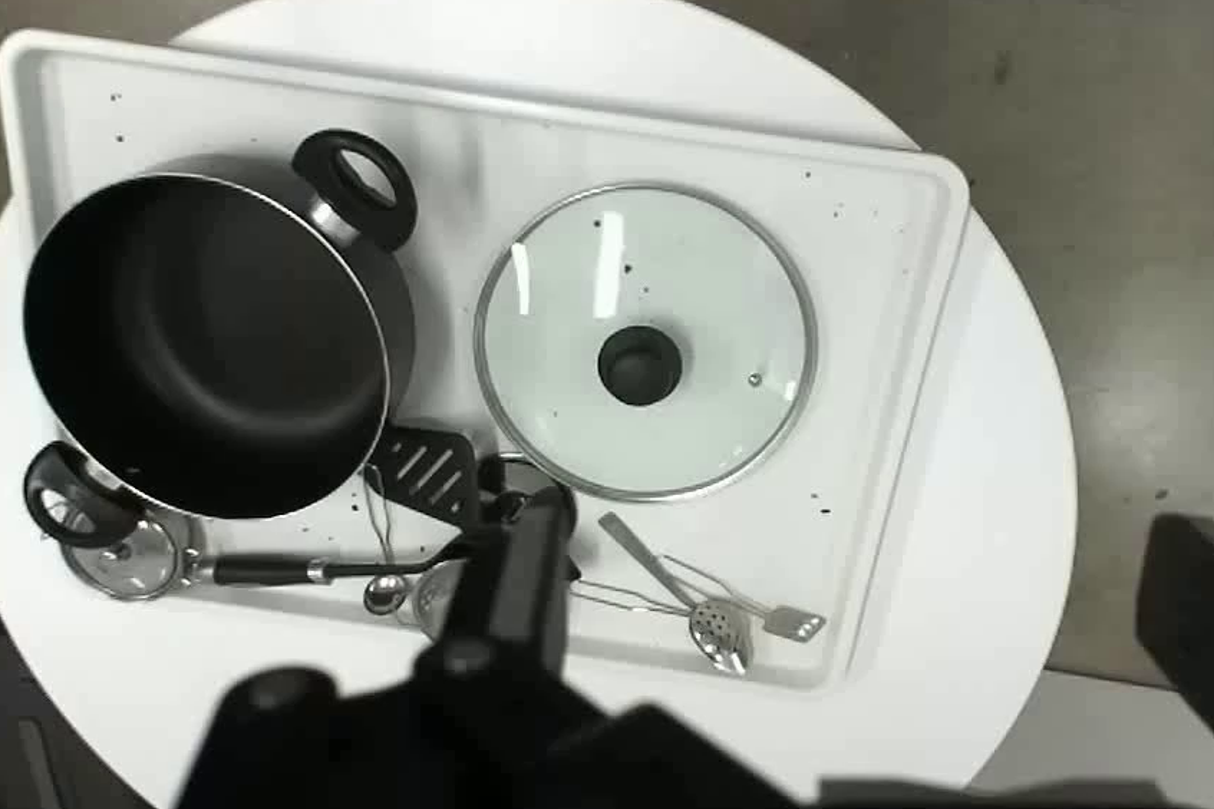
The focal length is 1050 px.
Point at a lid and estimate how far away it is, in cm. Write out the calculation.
Position in the image: (650, 257)
Endpoints: (477, 342), (815, 342)
Size in pixels = 815 - 477 = 338 px
Real size: about 24.8 cm
Distance from the camera = focal length * real size / size in pixels = 1050 * 24.8 / 338 = 77.0 cm
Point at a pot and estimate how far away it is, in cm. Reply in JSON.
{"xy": [220, 344], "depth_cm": 80.9}
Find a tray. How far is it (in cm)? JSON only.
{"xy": [880, 300], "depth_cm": 73.4}
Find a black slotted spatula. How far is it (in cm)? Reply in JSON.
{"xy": [424, 476], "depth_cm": 81.4}
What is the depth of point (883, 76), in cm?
135.9
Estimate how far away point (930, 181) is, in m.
0.684
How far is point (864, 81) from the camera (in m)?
1.364
